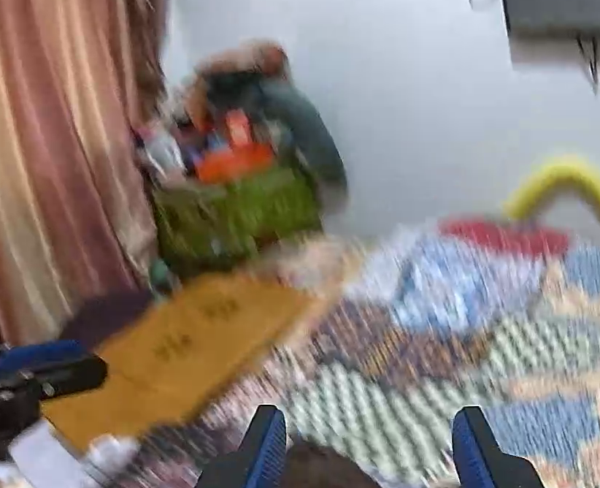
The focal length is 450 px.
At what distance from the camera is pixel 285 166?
5.738 ft

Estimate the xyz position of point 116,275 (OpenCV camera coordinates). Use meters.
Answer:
(-0.751, 0.107, 1.731)

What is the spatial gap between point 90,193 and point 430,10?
56.07 inches

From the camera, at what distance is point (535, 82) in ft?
4.014

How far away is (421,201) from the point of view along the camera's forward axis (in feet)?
5.413

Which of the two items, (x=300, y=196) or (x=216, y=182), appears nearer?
(x=216, y=182)

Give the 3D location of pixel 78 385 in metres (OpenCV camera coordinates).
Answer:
(-0.118, 0.068, 0.206)

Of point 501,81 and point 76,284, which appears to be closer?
point 501,81

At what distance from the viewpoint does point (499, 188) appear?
4.715 ft

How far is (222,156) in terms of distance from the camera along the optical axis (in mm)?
1584

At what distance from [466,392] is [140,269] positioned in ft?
5.132

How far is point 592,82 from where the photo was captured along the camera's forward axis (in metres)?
1.101

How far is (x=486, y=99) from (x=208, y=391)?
4.058 ft

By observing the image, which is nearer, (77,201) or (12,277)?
(12,277)

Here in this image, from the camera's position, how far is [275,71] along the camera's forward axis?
171.9cm

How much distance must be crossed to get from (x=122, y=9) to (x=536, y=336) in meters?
2.090

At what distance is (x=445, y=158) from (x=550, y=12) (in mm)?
647

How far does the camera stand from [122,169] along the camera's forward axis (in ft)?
6.048

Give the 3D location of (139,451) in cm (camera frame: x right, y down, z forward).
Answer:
(-19.7, 23.3, 46.7)

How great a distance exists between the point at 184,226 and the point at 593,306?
5.067 feet

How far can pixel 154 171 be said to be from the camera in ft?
5.986

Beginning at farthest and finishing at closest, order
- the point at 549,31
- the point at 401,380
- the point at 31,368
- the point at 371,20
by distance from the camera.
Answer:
the point at 371,20 → the point at 549,31 → the point at 401,380 → the point at 31,368

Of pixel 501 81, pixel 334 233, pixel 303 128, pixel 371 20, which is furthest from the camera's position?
pixel 334 233
